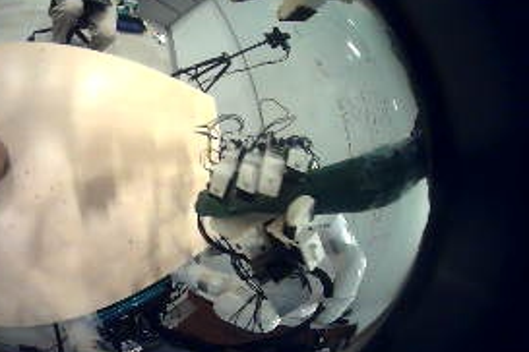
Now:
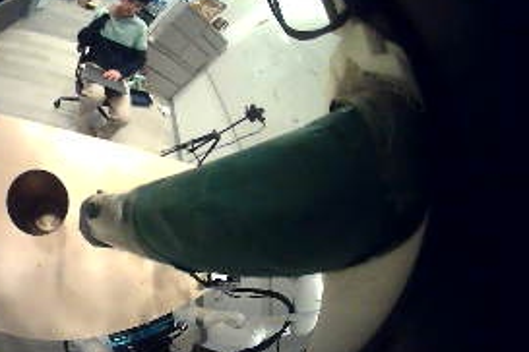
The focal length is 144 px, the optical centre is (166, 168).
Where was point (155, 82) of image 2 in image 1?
[151, 7]
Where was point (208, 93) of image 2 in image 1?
[215, 20]
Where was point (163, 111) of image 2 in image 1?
[159, 39]
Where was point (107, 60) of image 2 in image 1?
out of view
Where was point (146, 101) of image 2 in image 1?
[138, 28]
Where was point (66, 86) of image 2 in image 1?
[43, 20]
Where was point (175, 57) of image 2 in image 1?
out of view
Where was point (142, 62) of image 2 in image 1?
out of view
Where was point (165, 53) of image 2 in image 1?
out of view
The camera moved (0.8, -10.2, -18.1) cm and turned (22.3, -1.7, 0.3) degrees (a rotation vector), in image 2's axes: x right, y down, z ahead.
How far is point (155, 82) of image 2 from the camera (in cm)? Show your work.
In image 1: (151, 7)
Lens distortion: too large to triangulate
Depth ≈ 208.6 cm
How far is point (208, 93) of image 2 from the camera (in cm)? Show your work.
In image 1: (215, 20)
Lens distortion: too large to triangulate
Depth ≈ 175.3 cm
